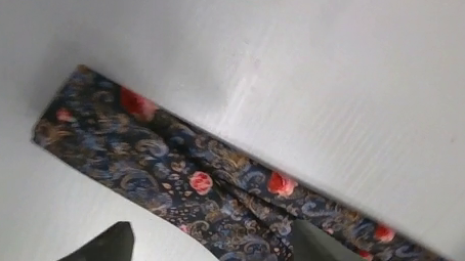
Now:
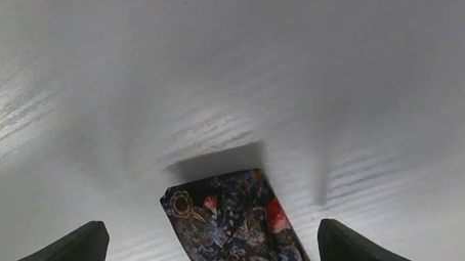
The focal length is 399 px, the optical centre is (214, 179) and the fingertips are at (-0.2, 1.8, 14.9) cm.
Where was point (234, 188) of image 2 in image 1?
[69, 90]
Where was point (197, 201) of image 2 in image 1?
[53, 120]
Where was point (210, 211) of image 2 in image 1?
[67, 121]
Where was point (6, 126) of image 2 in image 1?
out of view
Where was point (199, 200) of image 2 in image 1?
[53, 118]
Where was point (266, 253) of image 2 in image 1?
[140, 132]
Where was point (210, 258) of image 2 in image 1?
[105, 167]
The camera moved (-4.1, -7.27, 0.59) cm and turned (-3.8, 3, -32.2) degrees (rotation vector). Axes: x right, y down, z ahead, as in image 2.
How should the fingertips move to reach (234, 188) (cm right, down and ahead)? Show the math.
Same point in image 1: (69, 90)
Lens distortion: small
Without the rotation = (69, 90) rotated by (3.8, -3, 32.2) degrees = (123, -11)
Parallax in y = -11 - 188 = -199 px
Pixels from centre = -11 - 179 = -190 px
Depth = (focal length * move down - pixels from centre * move ahead) / parallax = (399 * (-7.27) - (-190) * 0.59) / (-199) = (-2900.73 - (-112.1)) / (-199) = -2788.63 / (-199) = 14.0 cm
Right of the camera = (x - centre x) * depth / focal length = (234 - 214) * 14.0 / 399 = 0.7 cm
Down from the camera = (y - centre y) * depth / focal length = (188 - 179) * 14.0 / 399 = 0.3 cm
From the fingertips = (right, down, depth) - fingertips = (0.7, 0.3, 14.0) - (-0.2, 1.8, 14.9) = (0.9, -1.5, -0.9) cm
Would the fingertips close on that exact spot? maybe
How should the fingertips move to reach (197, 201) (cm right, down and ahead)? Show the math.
Same point in image 1: (53, 120)
Lens distortion: small
Without the rotation = (53, 120) rotated by (3.8, -3, 32.2) degrees = (92, 6)
Parallax in y = 6 - 201 = -195 px
Pixels from centre = 6 - 179 = -173 px
Depth = (focal length * move down - pixels from centre * move ahead) / parallax = (399 * (-7.27) - (-173) * 0.59) / (-195) = (-2900.73 - (-102.07)) / (-195) = -2798.66 / (-195) = 14.4 cm
Right of the camera = (x - centre x) * depth / focal length = (197 - 214) * 14.4 / 399 = -0.6 cm
Down from the camera = (y - centre y) * depth / focal length = (201 - 179) * 14.4 / 399 = 0.8 cm
From the fingertips = (right, down, depth) - fingertips = (-0.6, 0.8, 14.4) - (-0.2, 1.8, 14.9) = (-0.4, -1.0, -0.5) cm
Would the fingertips close on that exact spot? maybe
